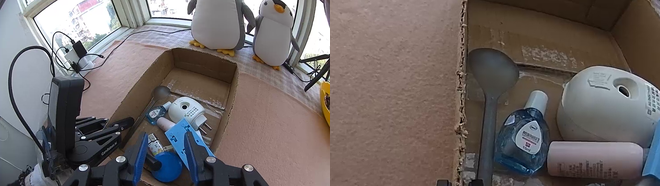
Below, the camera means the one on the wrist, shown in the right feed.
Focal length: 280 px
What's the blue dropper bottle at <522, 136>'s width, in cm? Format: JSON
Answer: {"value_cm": 2.8}
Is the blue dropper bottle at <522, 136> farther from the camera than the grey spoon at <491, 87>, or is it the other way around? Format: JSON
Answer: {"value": "grey spoon"}
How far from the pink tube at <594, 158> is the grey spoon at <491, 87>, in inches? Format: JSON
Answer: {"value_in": 3.1}
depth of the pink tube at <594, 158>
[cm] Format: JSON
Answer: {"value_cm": 13.3}
